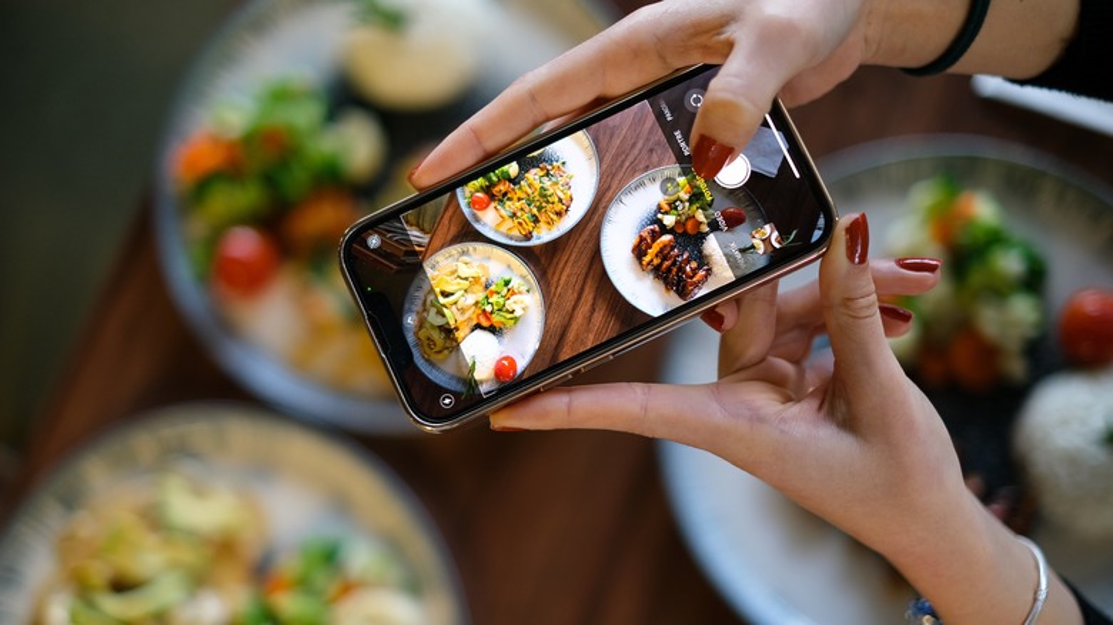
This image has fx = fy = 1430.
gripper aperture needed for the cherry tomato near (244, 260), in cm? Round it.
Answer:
3 cm.
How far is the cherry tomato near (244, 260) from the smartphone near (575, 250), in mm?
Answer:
210 mm.
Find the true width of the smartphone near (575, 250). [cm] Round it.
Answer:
7 cm.
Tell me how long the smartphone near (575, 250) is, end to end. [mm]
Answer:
141 mm.
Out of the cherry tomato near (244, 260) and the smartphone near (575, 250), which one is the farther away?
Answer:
The cherry tomato.
